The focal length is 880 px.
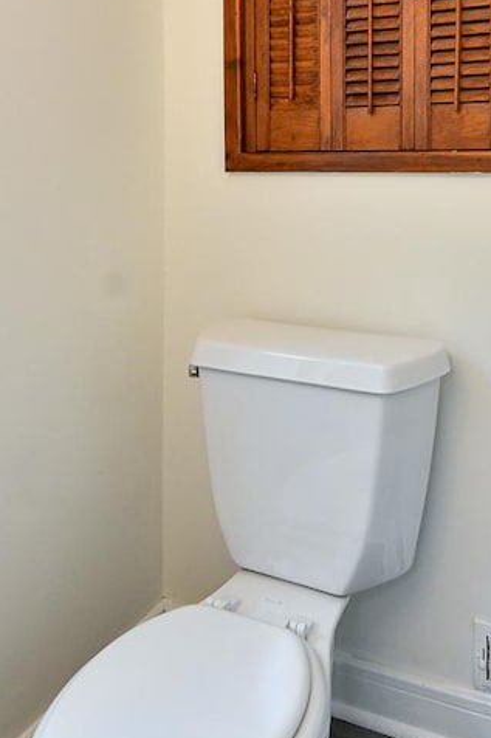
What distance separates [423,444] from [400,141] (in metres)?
0.57

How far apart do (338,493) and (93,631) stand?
0.63 metres

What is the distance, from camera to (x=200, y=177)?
1932 mm

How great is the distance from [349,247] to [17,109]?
2.21 ft

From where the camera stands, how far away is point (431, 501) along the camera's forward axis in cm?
176

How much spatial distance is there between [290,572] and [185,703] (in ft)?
1.53

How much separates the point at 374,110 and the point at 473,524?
82 cm

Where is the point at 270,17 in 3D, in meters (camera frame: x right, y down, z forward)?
(0.05, -0.69, 1.84)

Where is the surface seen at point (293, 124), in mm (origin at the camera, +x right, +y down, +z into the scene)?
(94, -481, 1817)

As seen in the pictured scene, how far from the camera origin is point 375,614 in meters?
1.84

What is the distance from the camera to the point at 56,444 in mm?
1657

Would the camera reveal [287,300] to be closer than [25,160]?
No

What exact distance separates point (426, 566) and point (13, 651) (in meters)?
0.83

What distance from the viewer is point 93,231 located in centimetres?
173

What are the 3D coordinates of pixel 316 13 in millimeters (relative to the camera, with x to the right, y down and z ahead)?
(136, -683, 1790)

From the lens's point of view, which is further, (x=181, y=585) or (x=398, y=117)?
(x=181, y=585)

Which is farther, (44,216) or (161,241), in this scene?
(161,241)

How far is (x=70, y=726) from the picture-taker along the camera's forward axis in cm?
114

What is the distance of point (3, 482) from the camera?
1.52 meters

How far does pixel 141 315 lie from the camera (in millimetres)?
1917

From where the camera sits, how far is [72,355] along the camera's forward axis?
5.54 feet
